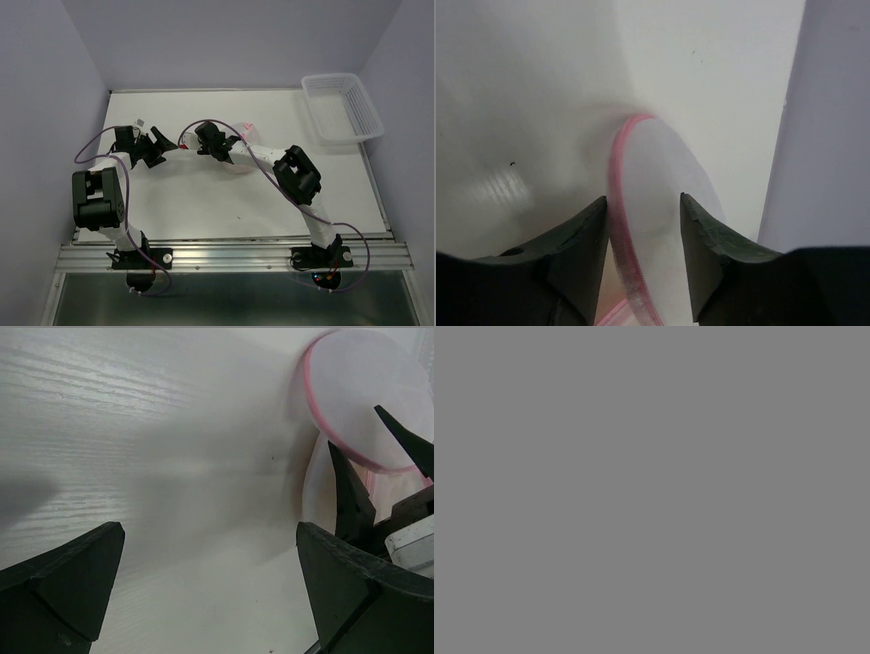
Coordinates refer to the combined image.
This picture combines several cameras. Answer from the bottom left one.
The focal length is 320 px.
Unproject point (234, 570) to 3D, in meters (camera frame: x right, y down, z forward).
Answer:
(0.017, 0.074, 0.300)

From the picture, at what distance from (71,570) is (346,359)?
0.938 feet

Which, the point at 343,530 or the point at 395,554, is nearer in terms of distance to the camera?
the point at 395,554

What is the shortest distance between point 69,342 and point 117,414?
0.129 feet

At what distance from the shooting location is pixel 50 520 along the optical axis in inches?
6.26

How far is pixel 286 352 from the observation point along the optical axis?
0.269 metres

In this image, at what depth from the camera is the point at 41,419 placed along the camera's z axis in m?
0.144

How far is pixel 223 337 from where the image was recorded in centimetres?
21.2

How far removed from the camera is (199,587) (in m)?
0.265

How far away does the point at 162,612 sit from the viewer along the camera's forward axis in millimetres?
239

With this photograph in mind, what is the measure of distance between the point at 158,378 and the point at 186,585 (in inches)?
6.12

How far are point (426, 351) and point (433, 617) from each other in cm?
68.8

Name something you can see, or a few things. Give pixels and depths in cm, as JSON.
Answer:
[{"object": "bag", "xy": [374, 394], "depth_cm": 28.1}]

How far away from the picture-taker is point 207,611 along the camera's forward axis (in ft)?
0.934

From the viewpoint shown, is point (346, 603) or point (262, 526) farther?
point (262, 526)

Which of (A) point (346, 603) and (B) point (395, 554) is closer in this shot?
(A) point (346, 603)

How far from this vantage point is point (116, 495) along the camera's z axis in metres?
0.184

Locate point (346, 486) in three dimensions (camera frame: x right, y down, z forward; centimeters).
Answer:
(10.0, -0.4, 24.7)
